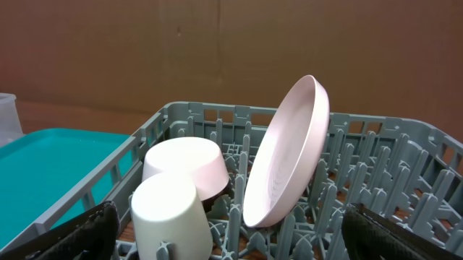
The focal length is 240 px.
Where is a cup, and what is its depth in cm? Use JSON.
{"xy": [169, 219], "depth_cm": 19.0}
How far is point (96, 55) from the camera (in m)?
0.651
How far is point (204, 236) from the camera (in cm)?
22.5
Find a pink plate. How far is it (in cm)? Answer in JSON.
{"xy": [291, 145], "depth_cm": 31.2}
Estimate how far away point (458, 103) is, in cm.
51.0
